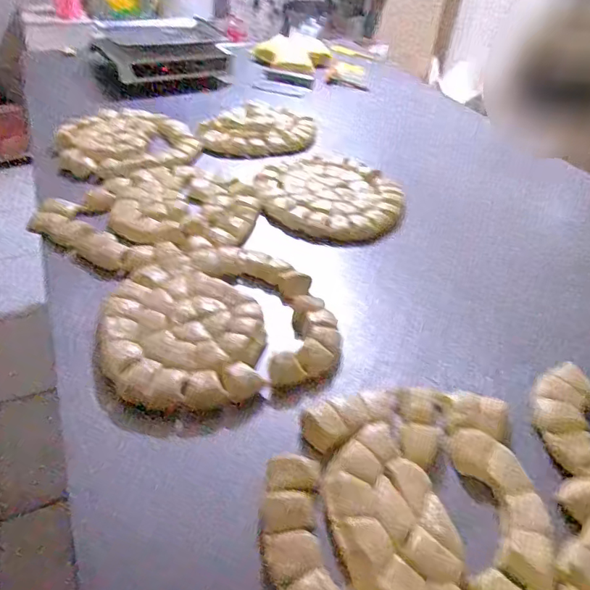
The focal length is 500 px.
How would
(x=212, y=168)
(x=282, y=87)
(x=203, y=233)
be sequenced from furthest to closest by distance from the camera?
(x=282, y=87) → (x=212, y=168) → (x=203, y=233)

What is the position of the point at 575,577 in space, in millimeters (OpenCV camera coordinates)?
(245, 246, 437)

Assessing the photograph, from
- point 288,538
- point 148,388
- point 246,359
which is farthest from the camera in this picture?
point 246,359

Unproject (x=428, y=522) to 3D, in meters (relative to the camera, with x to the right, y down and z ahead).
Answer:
(0.123, 0.209, 0.462)

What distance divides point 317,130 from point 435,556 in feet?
3.17

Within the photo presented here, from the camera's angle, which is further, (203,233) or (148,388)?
(203,233)

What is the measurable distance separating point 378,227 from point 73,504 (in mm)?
631

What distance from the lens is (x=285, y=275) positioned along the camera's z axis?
0.73 m

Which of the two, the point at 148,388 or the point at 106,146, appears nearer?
the point at 148,388

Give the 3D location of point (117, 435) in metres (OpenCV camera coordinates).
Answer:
(-0.189, 0.150, 0.534)

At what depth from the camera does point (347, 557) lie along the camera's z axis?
435mm

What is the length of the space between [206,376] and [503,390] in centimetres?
36.4

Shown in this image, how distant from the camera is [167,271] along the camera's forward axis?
2.365ft

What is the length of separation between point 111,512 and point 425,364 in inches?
15.84

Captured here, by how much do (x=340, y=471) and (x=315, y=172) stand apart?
0.67 metres

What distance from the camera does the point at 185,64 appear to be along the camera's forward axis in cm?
141.5

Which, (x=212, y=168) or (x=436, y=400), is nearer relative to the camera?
(x=436, y=400)

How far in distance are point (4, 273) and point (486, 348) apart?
2.162ft

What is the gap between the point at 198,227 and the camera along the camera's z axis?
2.662ft

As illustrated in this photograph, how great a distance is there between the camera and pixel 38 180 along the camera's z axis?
1026mm

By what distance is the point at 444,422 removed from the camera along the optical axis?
0.57 m

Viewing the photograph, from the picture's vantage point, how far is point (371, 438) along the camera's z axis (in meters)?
0.53

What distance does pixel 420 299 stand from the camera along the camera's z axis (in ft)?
2.45
